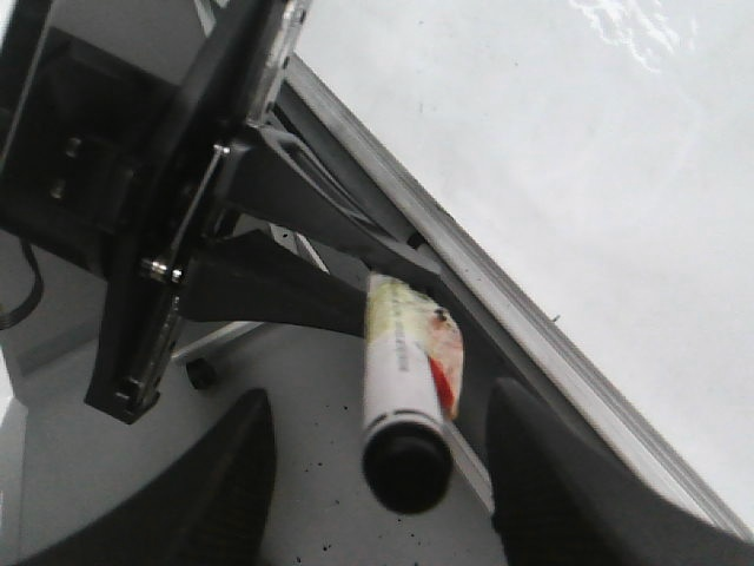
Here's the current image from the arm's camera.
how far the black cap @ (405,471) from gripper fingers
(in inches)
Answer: Roughly 1.0 inches.
